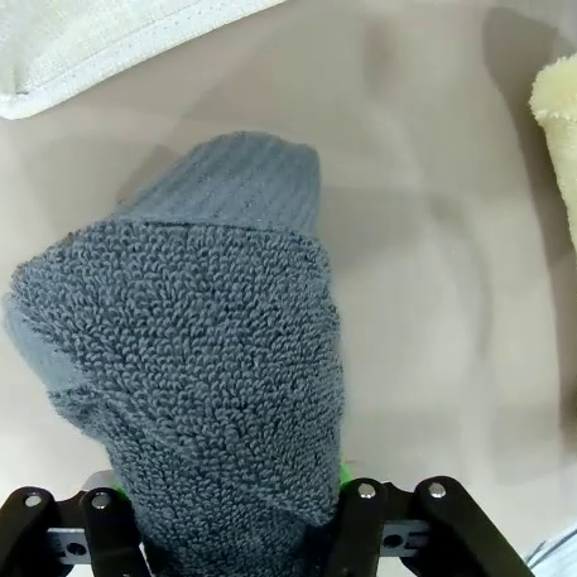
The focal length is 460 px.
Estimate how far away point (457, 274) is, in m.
0.15
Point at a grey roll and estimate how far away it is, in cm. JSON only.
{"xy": [195, 366], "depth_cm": 8.7}
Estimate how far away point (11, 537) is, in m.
0.08
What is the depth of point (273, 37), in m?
0.13
